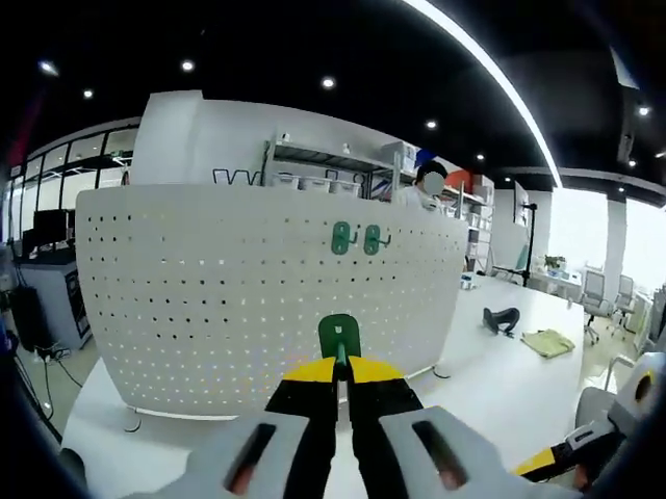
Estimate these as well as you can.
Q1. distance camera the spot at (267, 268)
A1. That's 10.3in.

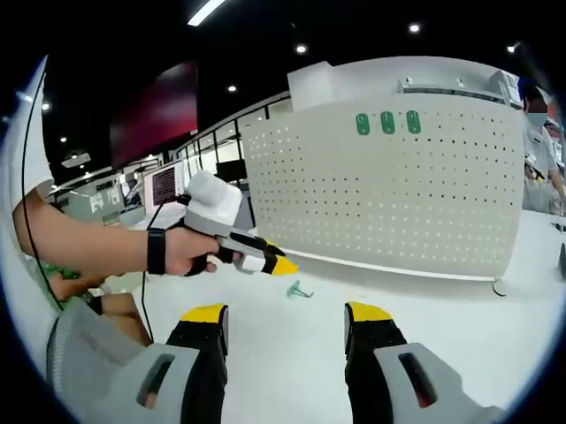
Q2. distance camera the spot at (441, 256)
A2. That's 11.2in.

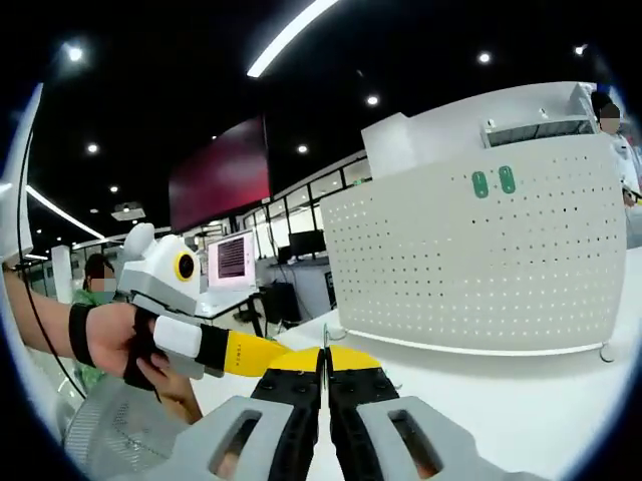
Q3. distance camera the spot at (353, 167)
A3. That's 153.9in.

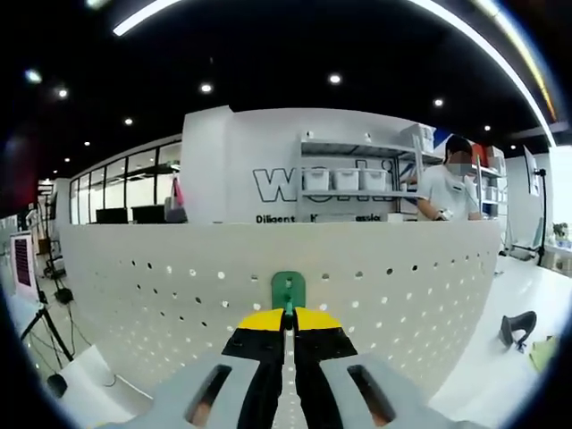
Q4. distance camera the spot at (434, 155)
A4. That's 72.9in.

